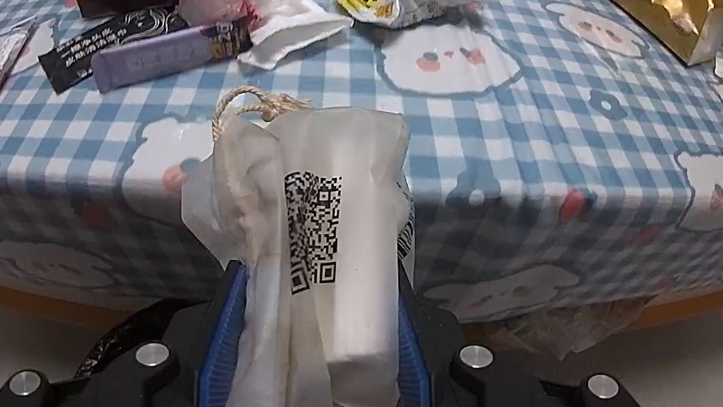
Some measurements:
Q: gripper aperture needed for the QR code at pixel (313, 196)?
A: 0.012 metres
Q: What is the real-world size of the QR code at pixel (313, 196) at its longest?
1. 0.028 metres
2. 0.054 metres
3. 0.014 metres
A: 1
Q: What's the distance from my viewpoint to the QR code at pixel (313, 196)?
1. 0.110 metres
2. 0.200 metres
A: 1
